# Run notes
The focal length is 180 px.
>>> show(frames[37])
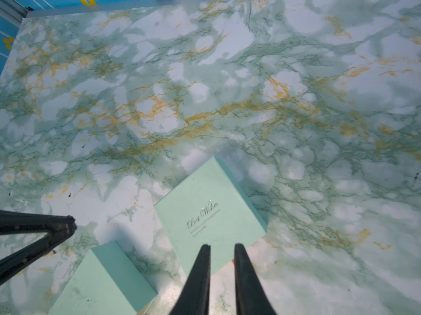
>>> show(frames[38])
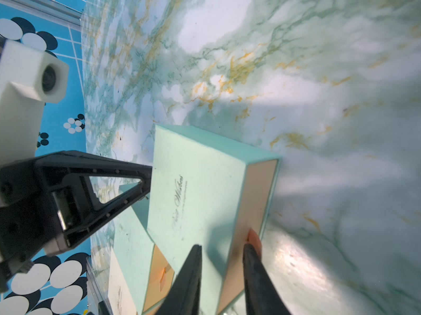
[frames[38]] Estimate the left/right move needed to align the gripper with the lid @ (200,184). 1.0 centimeters left
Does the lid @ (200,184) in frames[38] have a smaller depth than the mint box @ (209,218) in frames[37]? yes
